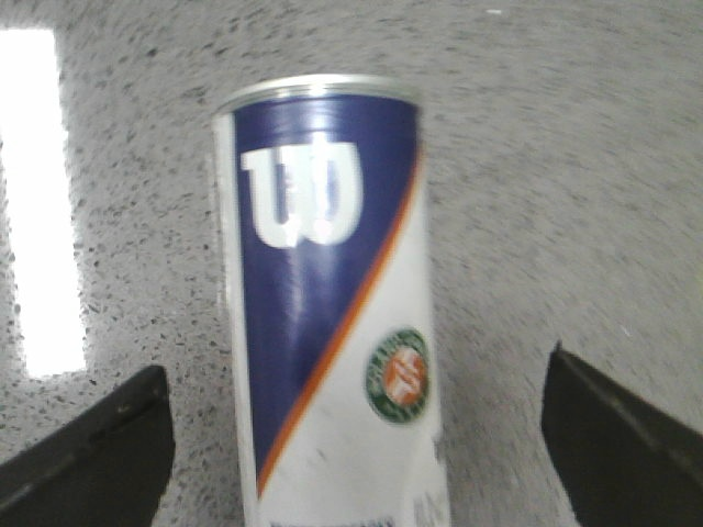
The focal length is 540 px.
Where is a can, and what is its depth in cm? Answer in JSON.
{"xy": [321, 176], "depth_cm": 15.7}
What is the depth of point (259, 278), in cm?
16.2
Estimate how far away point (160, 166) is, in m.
0.214
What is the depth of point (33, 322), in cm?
20.0
